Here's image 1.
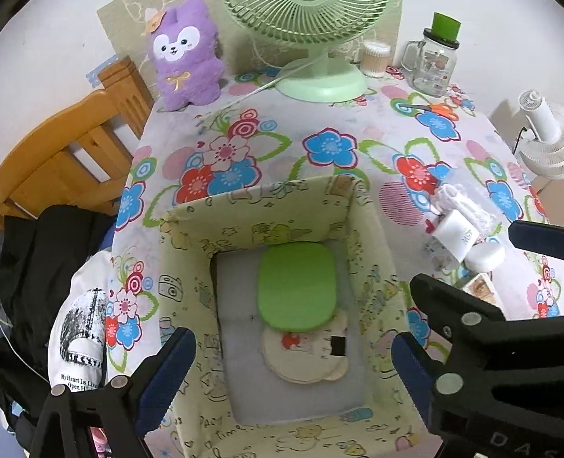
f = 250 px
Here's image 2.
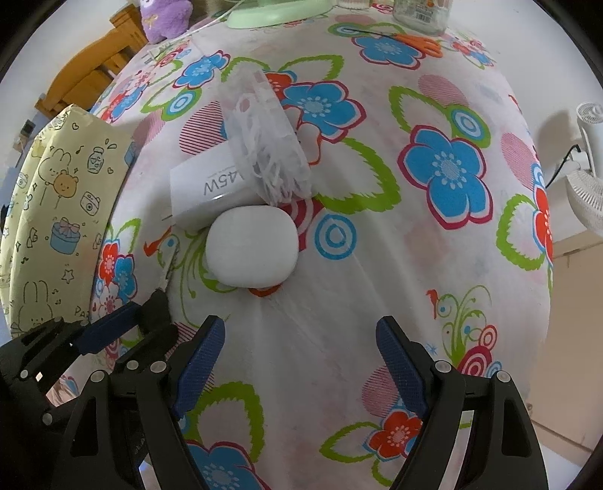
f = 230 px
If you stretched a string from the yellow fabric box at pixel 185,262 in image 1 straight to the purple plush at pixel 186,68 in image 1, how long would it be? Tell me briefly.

About 36.7cm apart.

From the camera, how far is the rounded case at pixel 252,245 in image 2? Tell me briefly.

I'd say 12.3cm.

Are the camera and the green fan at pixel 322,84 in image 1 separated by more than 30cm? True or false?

true

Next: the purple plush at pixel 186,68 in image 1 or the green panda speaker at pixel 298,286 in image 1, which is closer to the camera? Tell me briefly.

The green panda speaker is closest.

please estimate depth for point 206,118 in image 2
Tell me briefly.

The depth is 17.1cm.

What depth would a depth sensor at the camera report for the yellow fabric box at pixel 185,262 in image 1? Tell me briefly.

That's 18.4cm.

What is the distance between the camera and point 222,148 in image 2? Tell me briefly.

13.0cm, roughly.

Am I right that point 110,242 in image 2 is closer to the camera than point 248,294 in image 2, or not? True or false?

false

